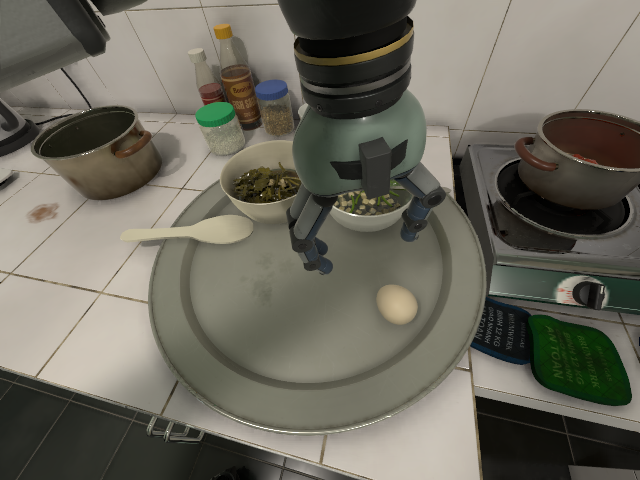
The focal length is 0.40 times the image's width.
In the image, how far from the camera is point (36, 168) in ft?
2.249

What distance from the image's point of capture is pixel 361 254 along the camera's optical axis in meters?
0.445

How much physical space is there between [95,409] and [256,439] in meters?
1.191

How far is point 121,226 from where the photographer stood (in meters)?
0.534

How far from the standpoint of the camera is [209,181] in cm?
59.9

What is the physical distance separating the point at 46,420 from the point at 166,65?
137.7cm

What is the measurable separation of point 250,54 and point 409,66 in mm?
637

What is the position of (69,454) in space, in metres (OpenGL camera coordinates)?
(-0.906, -0.776, -0.980)

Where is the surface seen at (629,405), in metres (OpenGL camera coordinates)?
(0.442, -0.237, -0.387)

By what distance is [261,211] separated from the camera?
444 mm

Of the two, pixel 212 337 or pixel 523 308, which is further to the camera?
pixel 523 308

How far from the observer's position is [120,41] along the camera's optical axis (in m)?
0.678

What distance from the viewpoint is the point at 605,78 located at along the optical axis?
52.1 centimetres

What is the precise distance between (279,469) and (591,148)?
1215 millimetres

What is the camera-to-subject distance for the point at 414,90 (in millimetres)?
614

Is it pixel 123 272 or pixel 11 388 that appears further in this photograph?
pixel 11 388

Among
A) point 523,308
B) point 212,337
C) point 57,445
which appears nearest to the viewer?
point 212,337

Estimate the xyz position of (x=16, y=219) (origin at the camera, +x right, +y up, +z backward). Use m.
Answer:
(-0.640, 0.043, -0.572)

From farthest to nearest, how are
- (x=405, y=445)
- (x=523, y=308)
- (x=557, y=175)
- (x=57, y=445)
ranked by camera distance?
(x=57, y=445) > (x=523, y=308) > (x=557, y=175) > (x=405, y=445)

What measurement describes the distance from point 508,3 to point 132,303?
808mm

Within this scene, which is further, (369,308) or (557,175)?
(557,175)

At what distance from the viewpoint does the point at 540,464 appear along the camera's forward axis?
2.839 feet

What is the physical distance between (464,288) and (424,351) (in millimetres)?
110
